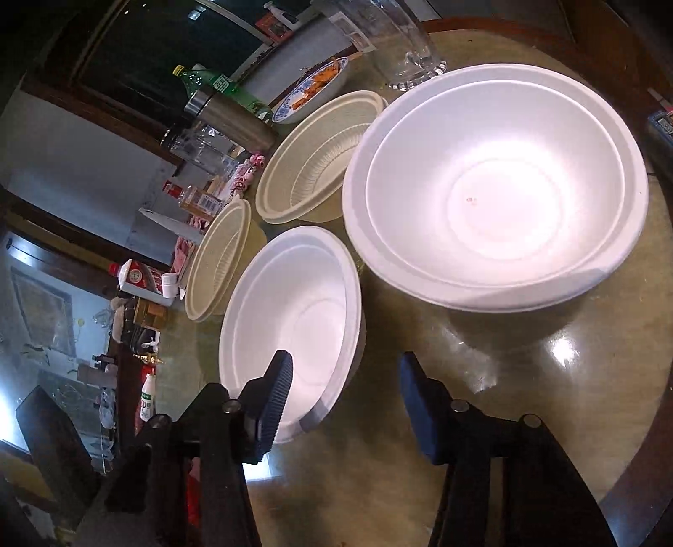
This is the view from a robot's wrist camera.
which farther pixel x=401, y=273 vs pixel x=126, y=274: Pixel x=126, y=274.
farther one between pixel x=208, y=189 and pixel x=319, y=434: Pixel x=208, y=189.
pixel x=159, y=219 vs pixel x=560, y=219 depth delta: 243 mm.
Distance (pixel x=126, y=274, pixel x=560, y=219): 682 mm.
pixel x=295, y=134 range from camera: 236 mm.
